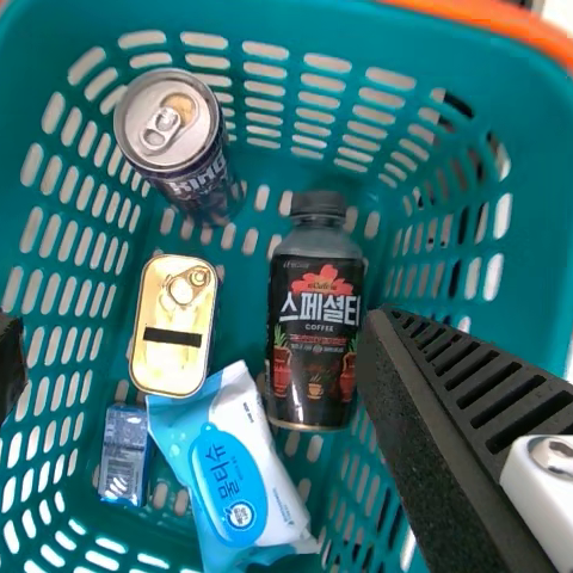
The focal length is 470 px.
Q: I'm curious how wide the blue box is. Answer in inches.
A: Approx. 1.4 in.
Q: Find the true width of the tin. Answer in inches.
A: Approx. 2.2 in.
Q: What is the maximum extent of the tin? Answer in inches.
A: Approx. 3.9 in.
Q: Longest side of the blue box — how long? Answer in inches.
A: Approx. 2.9 in.
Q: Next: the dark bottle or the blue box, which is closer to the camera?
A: The dark bottle.
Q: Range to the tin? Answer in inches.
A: Approx. 13.2 in.
